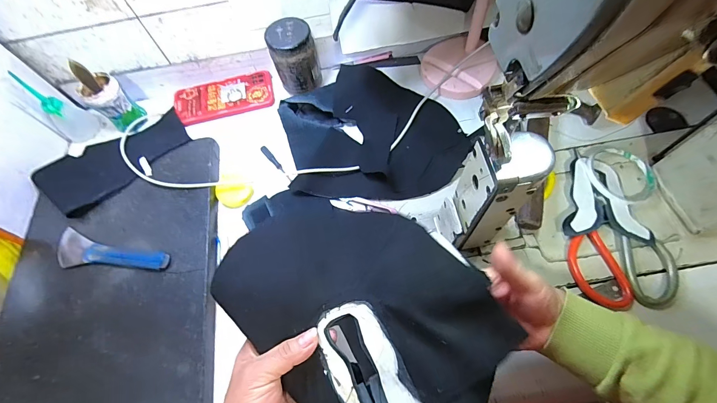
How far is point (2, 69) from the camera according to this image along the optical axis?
44.8cm

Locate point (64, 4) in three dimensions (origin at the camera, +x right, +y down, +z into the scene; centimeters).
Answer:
(-39.2, -26.2, 43.4)

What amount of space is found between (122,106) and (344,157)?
1.134ft

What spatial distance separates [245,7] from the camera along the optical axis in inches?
18.79

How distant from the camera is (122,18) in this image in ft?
1.50

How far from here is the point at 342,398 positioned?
0.803 ft

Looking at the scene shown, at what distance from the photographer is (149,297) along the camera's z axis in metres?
0.38

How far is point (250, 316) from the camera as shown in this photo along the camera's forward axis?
0.830 ft

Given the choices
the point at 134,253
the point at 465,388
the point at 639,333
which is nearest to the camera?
the point at 465,388

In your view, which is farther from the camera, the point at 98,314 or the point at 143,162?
the point at 143,162

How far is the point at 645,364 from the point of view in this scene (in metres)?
0.25

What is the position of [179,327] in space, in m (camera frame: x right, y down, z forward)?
(-0.201, 0.142, 0.365)

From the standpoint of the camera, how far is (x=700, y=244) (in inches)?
15.22

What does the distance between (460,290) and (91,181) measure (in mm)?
508

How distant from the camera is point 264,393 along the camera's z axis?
23.2 centimetres

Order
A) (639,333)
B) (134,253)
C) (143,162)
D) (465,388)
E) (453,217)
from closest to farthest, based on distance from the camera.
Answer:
(465,388), (639,333), (453,217), (134,253), (143,162)

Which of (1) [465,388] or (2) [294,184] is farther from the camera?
(2) [294,184]

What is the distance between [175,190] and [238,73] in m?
0.23

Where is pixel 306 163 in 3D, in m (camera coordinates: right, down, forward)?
(-0.074, -0.055, 0.462)

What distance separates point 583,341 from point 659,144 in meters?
0.33

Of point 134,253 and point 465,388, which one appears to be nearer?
point 465,388

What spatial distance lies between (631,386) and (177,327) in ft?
1.42

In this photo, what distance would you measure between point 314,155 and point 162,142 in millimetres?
231
